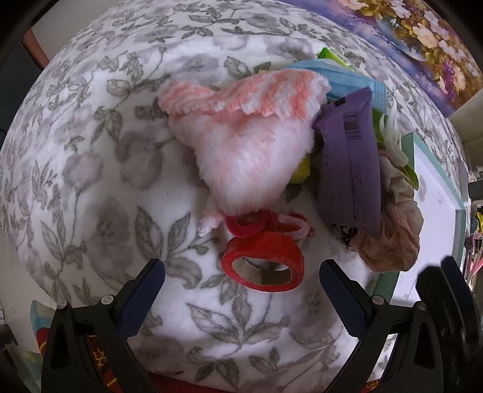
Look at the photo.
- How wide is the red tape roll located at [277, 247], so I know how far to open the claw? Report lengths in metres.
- approximately 0.056m
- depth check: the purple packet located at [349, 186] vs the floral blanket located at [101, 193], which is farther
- the floral blanket
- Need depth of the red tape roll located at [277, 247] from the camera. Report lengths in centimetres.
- approximately 11.2cm
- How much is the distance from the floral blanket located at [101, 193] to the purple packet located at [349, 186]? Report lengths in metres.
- approximately 0.210m
